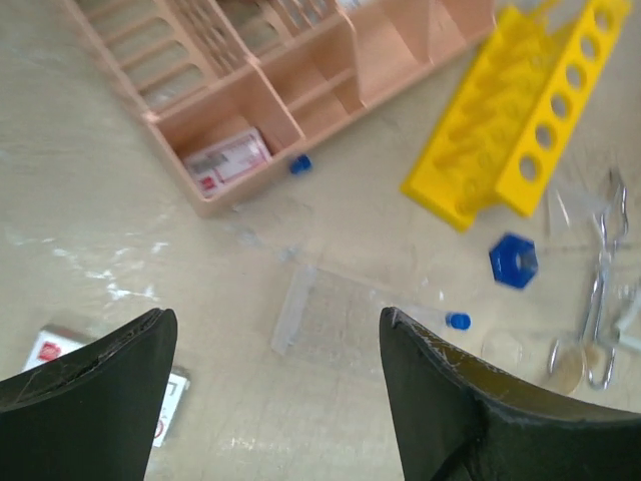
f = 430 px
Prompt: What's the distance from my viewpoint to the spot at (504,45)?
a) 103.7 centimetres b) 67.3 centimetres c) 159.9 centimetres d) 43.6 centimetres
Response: d

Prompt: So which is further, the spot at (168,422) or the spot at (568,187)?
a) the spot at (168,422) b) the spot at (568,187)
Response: b

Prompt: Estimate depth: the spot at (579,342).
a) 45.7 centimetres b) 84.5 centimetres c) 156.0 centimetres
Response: a

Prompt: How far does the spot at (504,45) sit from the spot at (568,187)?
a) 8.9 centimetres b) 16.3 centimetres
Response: b

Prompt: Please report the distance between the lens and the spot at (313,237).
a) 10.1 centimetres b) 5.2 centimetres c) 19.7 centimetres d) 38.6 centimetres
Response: d

